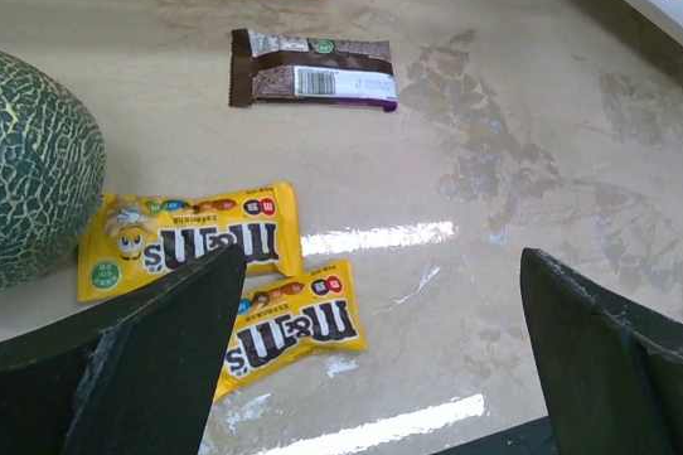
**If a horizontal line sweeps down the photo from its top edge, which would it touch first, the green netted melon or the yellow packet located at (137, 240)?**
the green netted melon

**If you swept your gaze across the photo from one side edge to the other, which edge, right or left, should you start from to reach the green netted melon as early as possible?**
left

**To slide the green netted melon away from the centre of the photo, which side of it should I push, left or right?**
right

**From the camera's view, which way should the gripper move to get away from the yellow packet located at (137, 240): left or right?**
right

